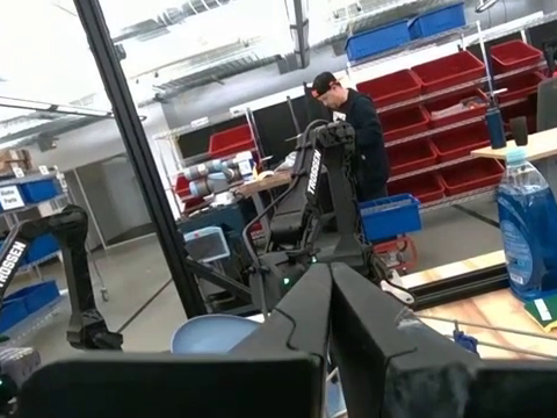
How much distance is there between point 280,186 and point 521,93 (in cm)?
259.9

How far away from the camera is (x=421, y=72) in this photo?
134.55 inches

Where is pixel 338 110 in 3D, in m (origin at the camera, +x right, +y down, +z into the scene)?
(0.422, -0.687, 2.607)

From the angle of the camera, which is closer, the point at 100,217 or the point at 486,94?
the point at 486,94

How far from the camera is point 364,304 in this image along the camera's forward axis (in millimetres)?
76

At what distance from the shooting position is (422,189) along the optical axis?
3488mm

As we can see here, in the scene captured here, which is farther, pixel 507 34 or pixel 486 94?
pixel 507 34

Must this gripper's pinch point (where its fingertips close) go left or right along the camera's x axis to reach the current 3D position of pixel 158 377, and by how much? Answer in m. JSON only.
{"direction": "left", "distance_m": 0.026}

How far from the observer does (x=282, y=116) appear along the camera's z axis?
427.0 cm

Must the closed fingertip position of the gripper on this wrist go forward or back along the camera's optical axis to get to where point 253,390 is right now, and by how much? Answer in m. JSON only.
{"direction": "back", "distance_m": 0.074}

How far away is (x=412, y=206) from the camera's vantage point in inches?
99.85

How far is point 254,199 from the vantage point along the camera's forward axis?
2534mm

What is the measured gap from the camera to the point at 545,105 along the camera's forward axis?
9.264ft

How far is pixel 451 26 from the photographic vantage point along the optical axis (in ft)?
10.294

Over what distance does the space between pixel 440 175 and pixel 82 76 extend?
3.831 m

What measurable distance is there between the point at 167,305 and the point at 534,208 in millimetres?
3365

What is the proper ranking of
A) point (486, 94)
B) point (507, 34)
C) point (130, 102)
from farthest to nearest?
point (507, 34) → point (486, 94) → point (130, 102)

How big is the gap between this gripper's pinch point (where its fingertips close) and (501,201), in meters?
0.668

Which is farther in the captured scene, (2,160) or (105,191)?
(105,191)

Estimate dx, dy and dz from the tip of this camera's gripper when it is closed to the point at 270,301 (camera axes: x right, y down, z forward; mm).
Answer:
(-25, 111, 419)

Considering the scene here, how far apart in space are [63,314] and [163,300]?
114.7 centimetres

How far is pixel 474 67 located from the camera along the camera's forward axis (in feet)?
10.751

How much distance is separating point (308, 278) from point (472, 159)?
12.477 feet

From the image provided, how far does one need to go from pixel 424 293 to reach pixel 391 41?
3037mm

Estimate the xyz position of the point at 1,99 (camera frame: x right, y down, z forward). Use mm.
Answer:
(-2683, -1065, 3712)

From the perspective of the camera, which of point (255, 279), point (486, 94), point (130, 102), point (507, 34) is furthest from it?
point (507, 34)

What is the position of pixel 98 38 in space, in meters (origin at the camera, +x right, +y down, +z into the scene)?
(-0.323, -0.305, 0.680)
